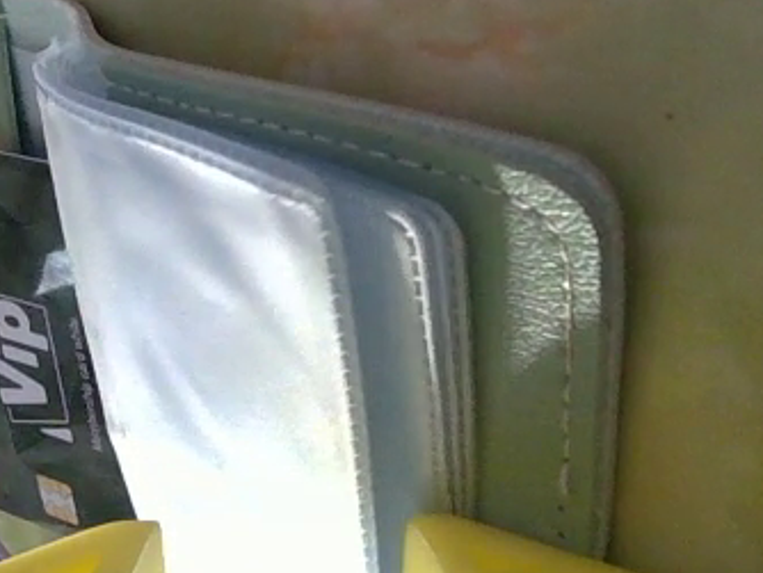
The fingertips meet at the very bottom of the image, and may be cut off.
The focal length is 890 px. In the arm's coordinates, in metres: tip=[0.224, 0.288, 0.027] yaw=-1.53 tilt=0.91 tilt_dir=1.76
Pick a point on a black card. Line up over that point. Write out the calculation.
Black card: at (5, 382)
Spot straight below the gripper: (332, 528)
Gap right in the image ~ -0.080 m
Gap up in the image ~ -0.031 m (measured parallel to the ground, though from here the point appears above the landing spot)
Image right, in the arm's axes = (cos(yaw), sin(yaw)) = (cos(-1.53), sin(-1.53)) = (0.041, -0.999)
Image up, in the arm's axes = (-sin(yaw), cos(yaw)) = (0.999, 0.041)
Move = gap right * image right + gap up * image up = -0.080 * (0.041, -0.999) + (-0.031) * (0.999, 0.041) = (-0.034, 0.079) m
New position = tip + move = (0.224, 0.288) + (-0.034, 0.079) = (0.190, 0.367) m
Distance to move = sqrt((-0.034)**2 + 0.079**2) = 0.086 m
Lined up before the move (within 0.02 m)? 0.086 >= 0.02, so no
